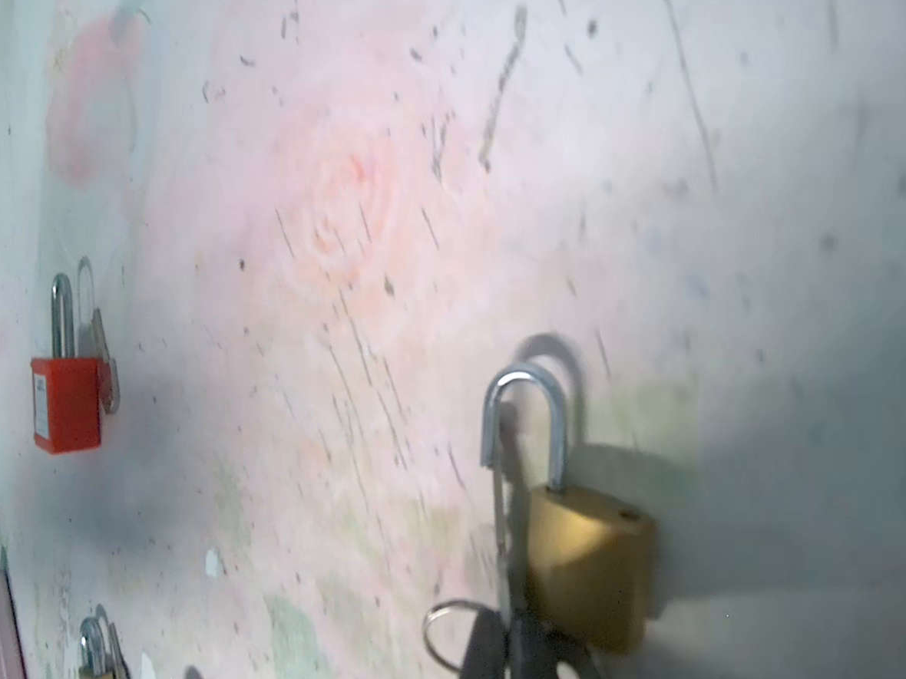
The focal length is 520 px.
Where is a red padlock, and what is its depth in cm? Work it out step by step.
Pixel: (67, 377)
Opposite edges: (63, 274), (66, 452)
Apparent size = sqrt((66 - 63)^2 + (452 - 274)^2) = 178 px
Physical size ≈ 9.4 cm
Depth = focal length * physical size / apparent size = 520 * 9.4 / 178 = 27.5 cm
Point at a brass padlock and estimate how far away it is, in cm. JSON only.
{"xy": [102, 668], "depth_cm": 27.1}
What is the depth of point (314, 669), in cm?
15.2
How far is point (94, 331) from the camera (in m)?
0.271
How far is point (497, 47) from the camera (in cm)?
10.2
